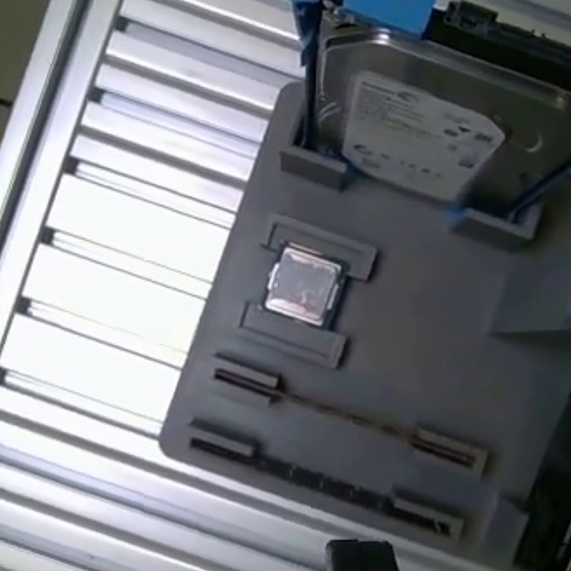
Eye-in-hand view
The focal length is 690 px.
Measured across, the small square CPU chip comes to 0.035 metres.
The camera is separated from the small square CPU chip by 0.344 metres.
